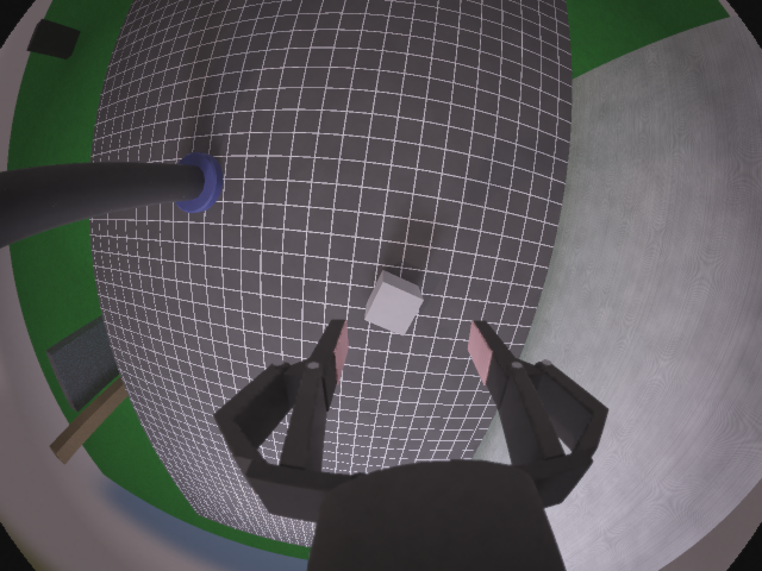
Input: Would you need to slide right to line up with the point at (278, 49)? Yes or no?
Output: No
Input: Tell me the up/down offset of the point at (278, 49) relative to the end effector's line of sight in the wrist image. Report lengths in millimetres. Answer in a sentence.
Output: Seen from the wrist camera, the point at (278, 49) sits off the gripper axis vertically, at 308 mm up.
Input: lateral/vertical alignment correction for the point at (291, 52)
Report lengths in millimetres. Answer in a sentence.
Output: In the wrist camera view, aligning the jaws with the point at (291, 52) takes a move of 149 mm to the left and 297 mm up.
Input: The point at (489, 163) on the left side of the tool? Yes or no?
Output: No
Input: How far forward must the end effector still travel before its fingertips draw level with the block @ (393, 303)? Report lengths in millimetres. Answer in a sentence.
Output: In the gripper's forward direction, the gap from the tips to the block @ (393, 303) measures 172 mm.
Input: Looking at the wrist feed, should the fingers be moved up or down to point at the point at (489, 163)? Answer in a sentence.
Output: Per the wrist feed, pointing the jaws at the point at (489, 163) needs a move up.
